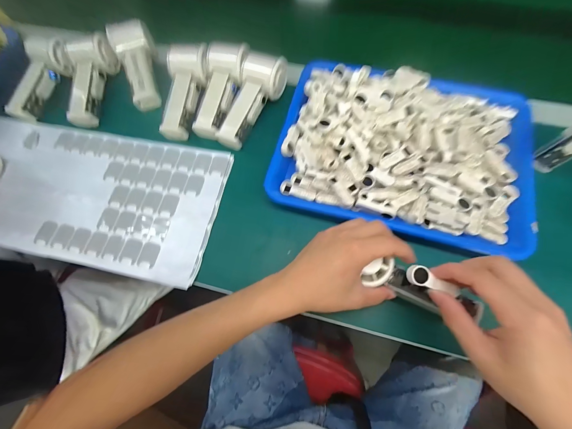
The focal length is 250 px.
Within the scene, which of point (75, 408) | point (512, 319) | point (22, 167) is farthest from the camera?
point (22, 167)

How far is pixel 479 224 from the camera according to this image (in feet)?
1.030

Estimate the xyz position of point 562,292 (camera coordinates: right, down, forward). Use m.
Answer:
(0.357, 0.100, 0.325)

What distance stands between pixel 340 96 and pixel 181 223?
11.43 inches

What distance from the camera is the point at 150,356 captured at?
0.780 feet

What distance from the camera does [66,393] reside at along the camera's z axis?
8.99 inches

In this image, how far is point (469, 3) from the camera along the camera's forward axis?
577mm

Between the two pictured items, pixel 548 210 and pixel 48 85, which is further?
pixel 48 85

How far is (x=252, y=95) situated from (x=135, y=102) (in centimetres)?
19.3

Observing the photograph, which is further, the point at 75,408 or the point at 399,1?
the point at 399,1

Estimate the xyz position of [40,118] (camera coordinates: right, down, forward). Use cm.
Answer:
(-41.4, -16.3, 42.6)

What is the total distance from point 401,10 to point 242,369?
883 millimetres

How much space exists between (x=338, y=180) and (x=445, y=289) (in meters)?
0.174

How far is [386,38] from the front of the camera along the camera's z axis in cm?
67.8

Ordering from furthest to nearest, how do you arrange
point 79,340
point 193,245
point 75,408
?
point 79,340 → point 193,245 → point 75,408

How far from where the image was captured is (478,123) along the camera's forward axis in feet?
1.177

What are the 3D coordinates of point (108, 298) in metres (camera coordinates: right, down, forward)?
(-0.409, 0.193, 0.582)

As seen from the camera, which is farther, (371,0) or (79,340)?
(371,0)

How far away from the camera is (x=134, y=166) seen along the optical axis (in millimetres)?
386

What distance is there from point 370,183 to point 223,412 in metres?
0.430

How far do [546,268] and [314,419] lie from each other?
1.344ft

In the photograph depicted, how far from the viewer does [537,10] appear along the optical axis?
52.0 cm

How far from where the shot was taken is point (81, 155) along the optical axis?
0.397 metres
